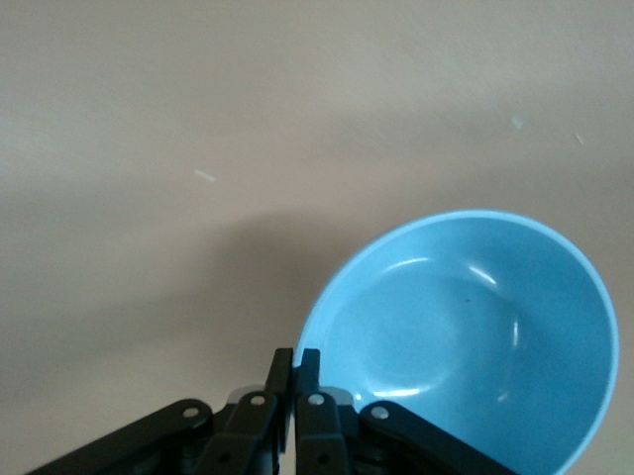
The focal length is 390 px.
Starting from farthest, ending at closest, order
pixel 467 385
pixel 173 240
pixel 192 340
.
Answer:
pixel 192 340 > pixel 173 240 > pixel 467 385

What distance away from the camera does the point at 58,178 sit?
0.782ft

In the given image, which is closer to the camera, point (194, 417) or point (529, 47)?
point (194, 417)

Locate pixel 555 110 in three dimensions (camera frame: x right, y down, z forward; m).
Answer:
(0.178, -0.099, 0.287)

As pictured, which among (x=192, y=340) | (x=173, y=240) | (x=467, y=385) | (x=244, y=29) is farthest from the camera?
(x=192, y=340)

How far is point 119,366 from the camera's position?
0.276 m

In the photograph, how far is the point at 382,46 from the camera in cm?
25.3

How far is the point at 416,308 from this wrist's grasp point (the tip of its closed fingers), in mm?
67

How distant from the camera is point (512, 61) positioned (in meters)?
0.272

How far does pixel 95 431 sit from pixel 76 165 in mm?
197

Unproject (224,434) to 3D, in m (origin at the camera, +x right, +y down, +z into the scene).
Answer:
(-0.023, 0.047, 0.093)

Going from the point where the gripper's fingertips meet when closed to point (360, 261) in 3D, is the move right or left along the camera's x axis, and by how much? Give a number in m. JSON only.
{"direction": "right", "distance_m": 0.026}

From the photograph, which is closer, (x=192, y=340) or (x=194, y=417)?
(x=194, y=417)

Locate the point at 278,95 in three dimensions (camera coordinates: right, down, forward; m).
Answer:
(-0.027, -0.095, 0.249)

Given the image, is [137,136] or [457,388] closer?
[457,388]

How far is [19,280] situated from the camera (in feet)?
0.819

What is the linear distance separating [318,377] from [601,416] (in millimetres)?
122

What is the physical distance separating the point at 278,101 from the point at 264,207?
7.1cm

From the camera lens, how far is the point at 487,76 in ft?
0.890

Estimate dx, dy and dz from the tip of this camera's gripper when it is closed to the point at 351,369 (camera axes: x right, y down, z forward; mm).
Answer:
(25, -1, 21)

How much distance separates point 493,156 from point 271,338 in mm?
217

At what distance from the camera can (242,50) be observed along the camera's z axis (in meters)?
0.239

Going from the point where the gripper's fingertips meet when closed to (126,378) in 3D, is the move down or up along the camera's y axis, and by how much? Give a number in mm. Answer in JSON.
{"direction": "down", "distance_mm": 38}

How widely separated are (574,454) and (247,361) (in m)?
0.211

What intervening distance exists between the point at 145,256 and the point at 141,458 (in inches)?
7.40

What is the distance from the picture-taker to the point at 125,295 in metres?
0.264

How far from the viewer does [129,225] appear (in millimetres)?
253
